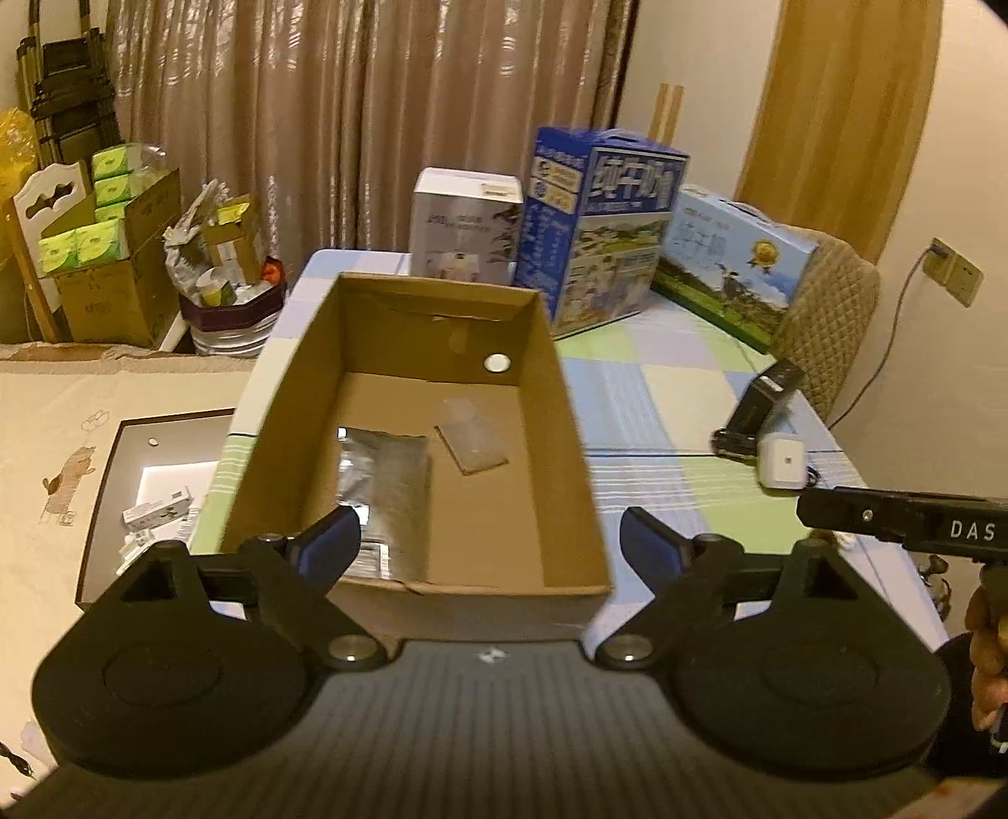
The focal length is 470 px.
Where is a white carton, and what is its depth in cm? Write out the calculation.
Pixel: (467, 225)
Endpoints: (411, 221), (519, 231)
Apparent size = sqrt((519 - 411)^2 + (231 - 221)^2) = 108 px
Real size ≈ 13.8 cm
Depth = focal length * real size / apparent size = 470 * 13.8 / 108 = 60.1 cm
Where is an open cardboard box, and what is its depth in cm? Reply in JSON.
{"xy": [557, 404], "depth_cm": 37.6}
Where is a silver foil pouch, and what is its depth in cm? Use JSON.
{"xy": [385, 484], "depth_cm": 36.1}
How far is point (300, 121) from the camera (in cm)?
131.3
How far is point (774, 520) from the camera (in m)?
0.444
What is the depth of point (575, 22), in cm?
113.0
